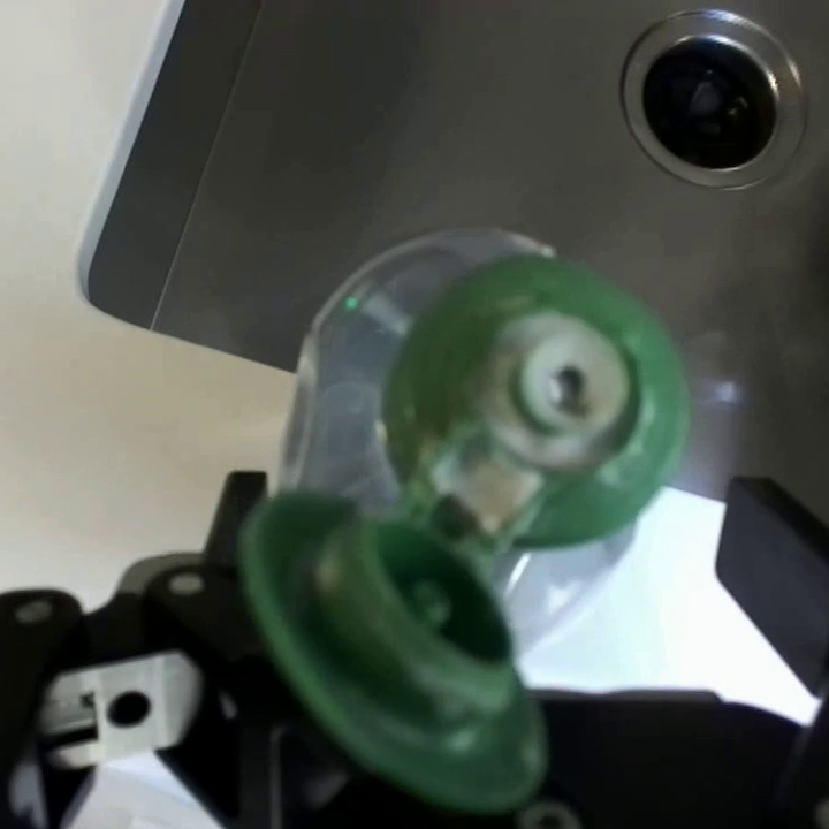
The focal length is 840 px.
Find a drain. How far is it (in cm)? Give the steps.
Position in the image: (714, 96)
Opposite edges: (624, 99), (801, 99)
Size in pixels = 801 − 624 = 177 px
Real size ≈ 11.7 cm
Depth = focal length × real size / size in pixels = 840 × 11.7 / 177 = 55.5 cm
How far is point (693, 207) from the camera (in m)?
0.519
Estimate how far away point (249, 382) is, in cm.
30.4
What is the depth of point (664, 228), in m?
0.515
